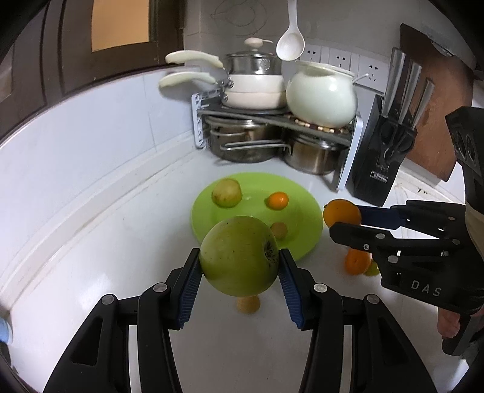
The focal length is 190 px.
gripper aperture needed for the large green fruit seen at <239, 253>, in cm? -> I'd say 4 cm.
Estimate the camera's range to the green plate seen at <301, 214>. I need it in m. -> 0.31 m.
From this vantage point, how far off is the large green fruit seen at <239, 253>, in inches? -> About 4 in from the camera.
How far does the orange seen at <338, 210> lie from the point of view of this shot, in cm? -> Approximately 14 cm.
